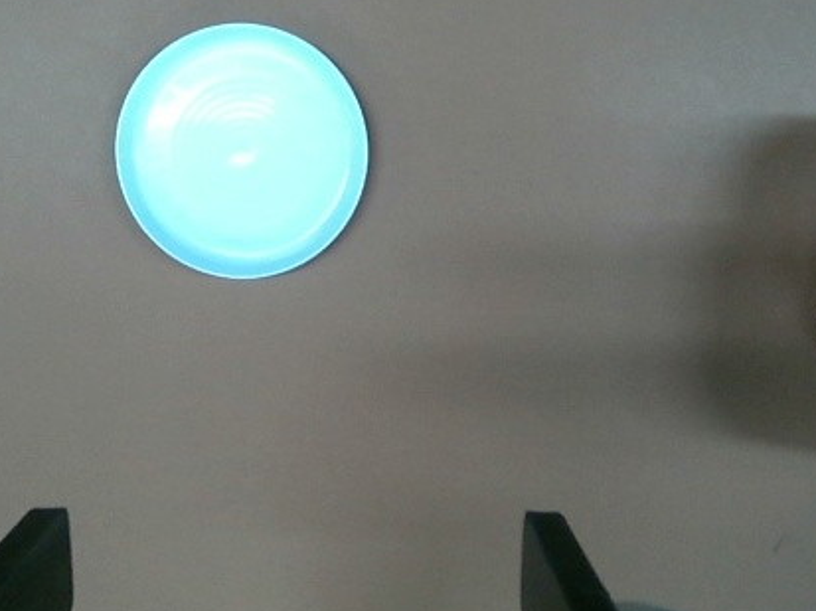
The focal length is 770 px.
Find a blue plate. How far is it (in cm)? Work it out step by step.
Pixel: (244, 137)
Opposite edges: (241, 24), (241, 277)
Size in pixels = 277 − 24 = 253 px
Physical size ≈ 18.5 cm
Distance from the camera = focal length × physical size / size in pixels = 770 × 18.5 / 253 = 56.3 cm
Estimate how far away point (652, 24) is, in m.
0.563
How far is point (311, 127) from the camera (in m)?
0.568
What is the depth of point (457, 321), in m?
0.595
